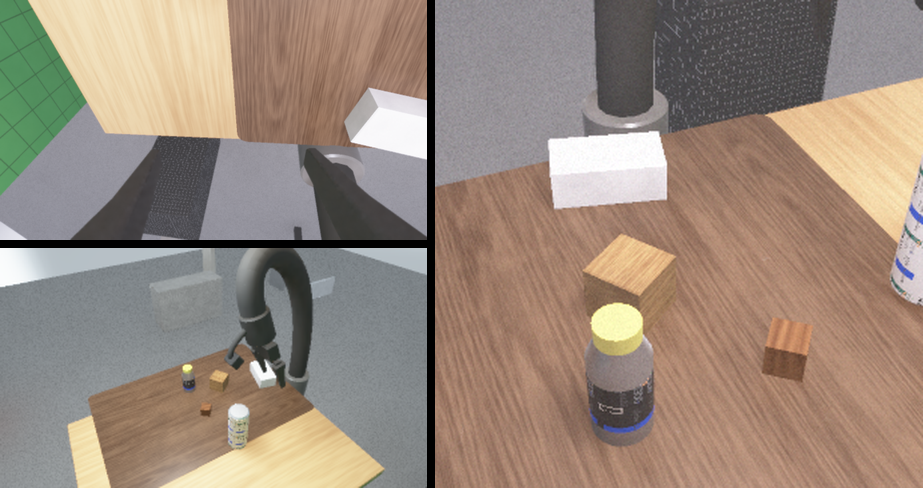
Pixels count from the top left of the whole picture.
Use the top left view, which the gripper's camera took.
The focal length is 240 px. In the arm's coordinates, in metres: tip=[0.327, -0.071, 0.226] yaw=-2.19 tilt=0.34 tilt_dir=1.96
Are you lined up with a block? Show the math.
Block: at (390, 123)
Going straight down, the gripper lands at: (252, 29)
Offset right in the image ≈ 0.158 m
Offset up in the image ≈ -0.077 m
Image right, in the arm's axes = (cos(yaw), sin(yaw)) = (cos(-2.19), sin(-2.19)) = (-0.580, -0.814)
Image up, in the arm's axes = (-sin(yaw), cos(yaw)) = (0.814, -0.580)
Move = offset right × image right + offset up × image up = 0.158 × (-0.580, -0.814) + (-0.077) × (0.814, -0.580) = (-0.154, -0.084) m
Target = tip + move = (0.327, -0.071) + (-0.154, -0.084) = (0.173, -0.155) m
Length of the move = √((-0.154)² + (-0.084)²) = 0.175 m
Lined up (within 0.02 m)? 0.175 ≥ 0.02, so no
